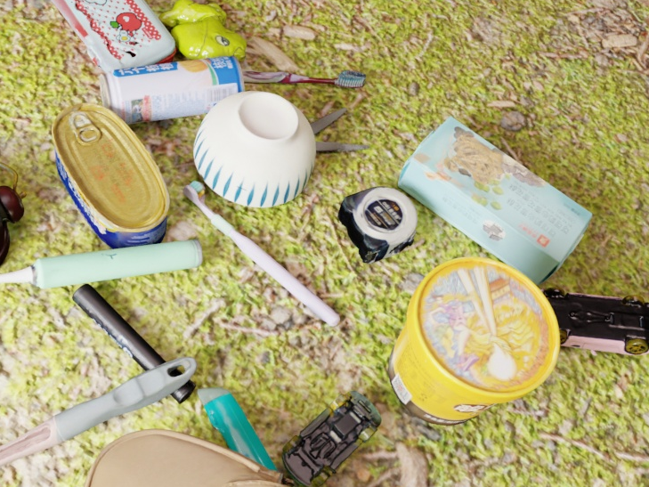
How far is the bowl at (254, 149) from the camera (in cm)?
76.4
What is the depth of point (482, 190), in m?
0.773
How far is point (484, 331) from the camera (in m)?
0.618
